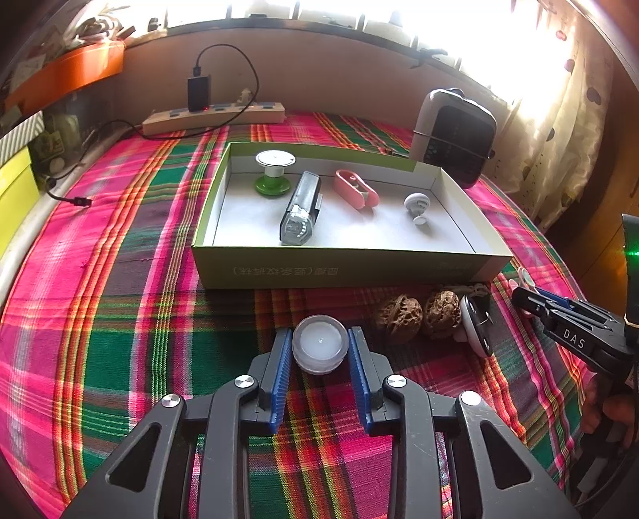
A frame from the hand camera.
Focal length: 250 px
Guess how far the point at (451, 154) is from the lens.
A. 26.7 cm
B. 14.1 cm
A
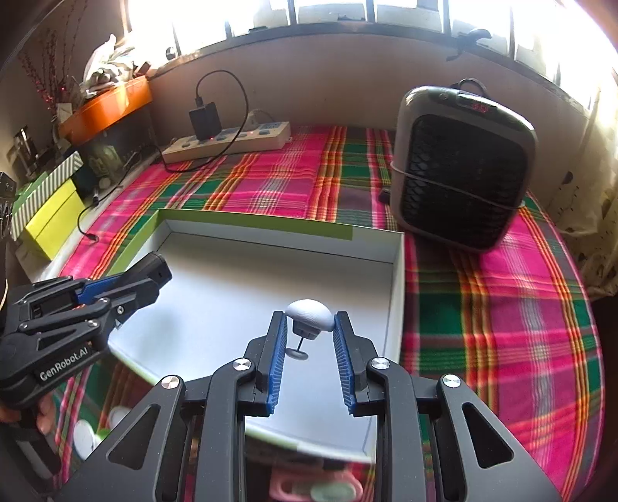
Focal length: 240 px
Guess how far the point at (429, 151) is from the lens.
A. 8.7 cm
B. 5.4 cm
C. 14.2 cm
C
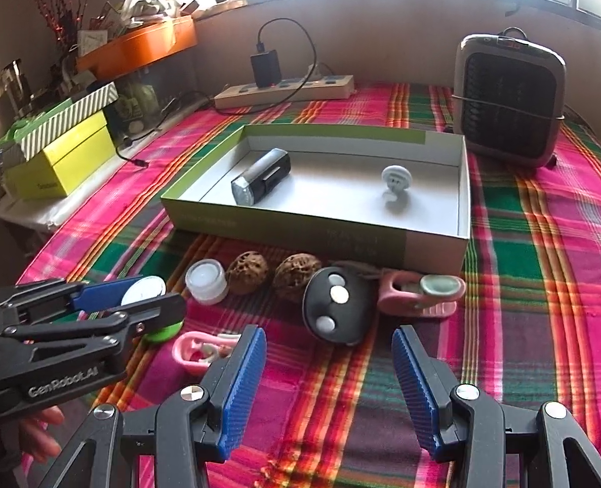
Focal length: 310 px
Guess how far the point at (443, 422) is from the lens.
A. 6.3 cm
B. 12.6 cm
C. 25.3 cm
A
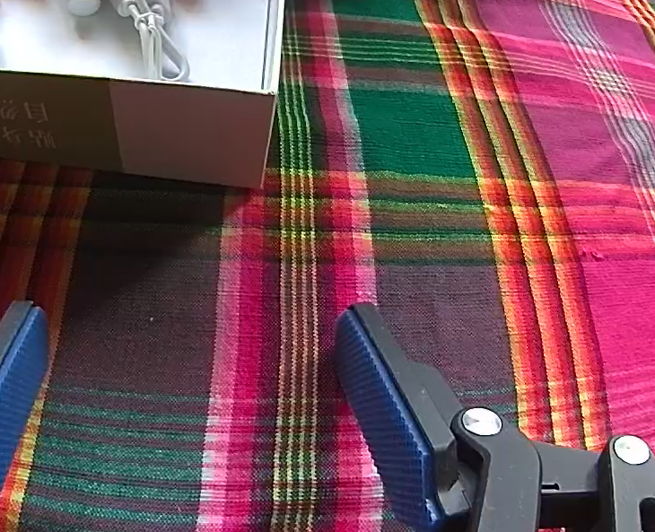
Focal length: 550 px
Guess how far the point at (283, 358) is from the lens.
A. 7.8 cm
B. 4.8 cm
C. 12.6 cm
C
